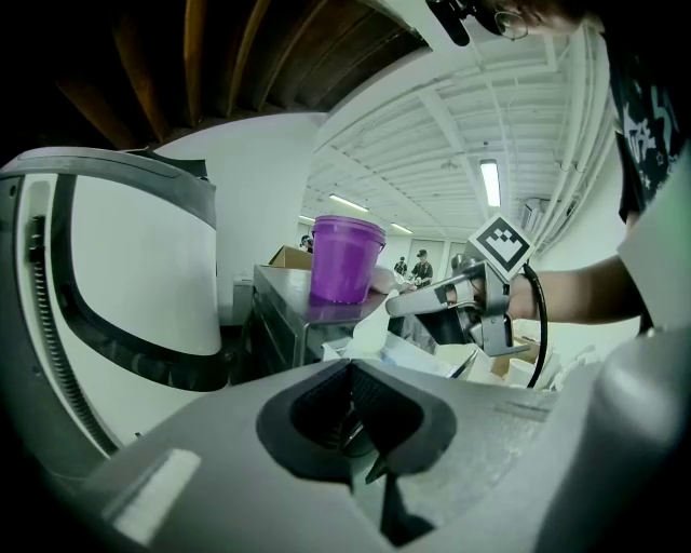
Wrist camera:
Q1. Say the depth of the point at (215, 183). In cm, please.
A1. 99.8 cm

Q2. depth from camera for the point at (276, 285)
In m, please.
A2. 0.350 m

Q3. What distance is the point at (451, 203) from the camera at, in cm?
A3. 295.6 cm

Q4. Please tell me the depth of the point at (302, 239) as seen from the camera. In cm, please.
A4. 311.1 cm

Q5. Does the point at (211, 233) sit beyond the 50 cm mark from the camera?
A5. Nope

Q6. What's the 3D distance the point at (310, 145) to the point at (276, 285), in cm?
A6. 181.6 cm

